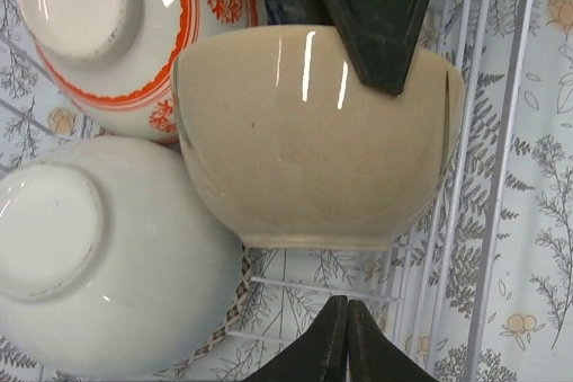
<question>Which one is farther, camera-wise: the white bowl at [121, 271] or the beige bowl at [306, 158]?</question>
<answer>white bowl</answer>
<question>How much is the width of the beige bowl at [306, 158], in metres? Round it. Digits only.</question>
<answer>0.09</answer>
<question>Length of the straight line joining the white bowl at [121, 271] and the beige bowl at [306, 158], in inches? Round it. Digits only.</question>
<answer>4</answer>
